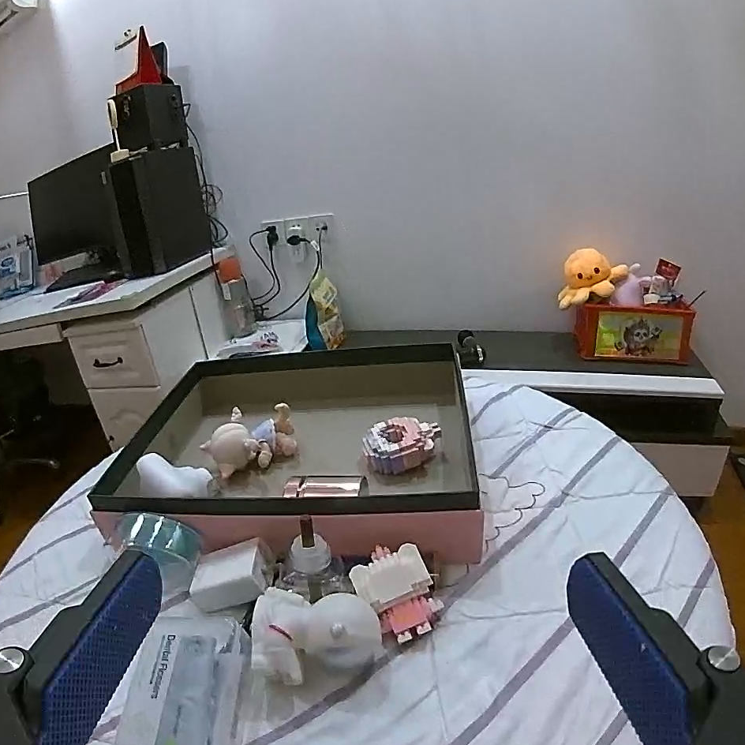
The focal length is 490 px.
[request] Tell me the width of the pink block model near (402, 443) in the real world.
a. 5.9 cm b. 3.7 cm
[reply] a.
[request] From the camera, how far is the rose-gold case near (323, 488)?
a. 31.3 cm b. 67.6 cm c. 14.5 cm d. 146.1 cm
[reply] a.
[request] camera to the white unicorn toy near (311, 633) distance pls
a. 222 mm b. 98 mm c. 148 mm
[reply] a.
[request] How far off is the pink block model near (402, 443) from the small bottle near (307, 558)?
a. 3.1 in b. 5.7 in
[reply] b.
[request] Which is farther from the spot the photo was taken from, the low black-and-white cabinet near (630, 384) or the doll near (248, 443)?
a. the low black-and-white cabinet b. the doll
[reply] a.
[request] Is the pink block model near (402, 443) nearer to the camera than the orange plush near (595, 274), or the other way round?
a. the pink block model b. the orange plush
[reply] a.
